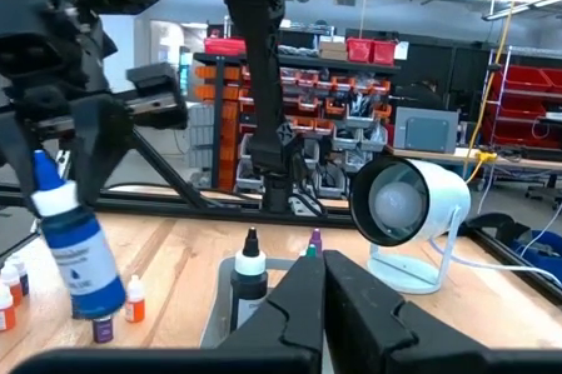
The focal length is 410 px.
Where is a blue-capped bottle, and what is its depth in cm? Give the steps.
Pixel: (73, 233)
Endpoints: (40, 150), (105, 315)
Size in pixels = √((105 - 40)² + (315 - 150)²) = 177 px
Physical size ≈ 12.4 cm
Depth = focal length × physical size / size in pixels = 410 × 12.4 / 177 = 28.7 cm
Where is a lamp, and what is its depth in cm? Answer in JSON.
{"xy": [409, 195], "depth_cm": 50.0}
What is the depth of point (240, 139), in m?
2.59
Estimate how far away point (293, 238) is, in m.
0.68
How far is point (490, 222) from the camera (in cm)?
75.3
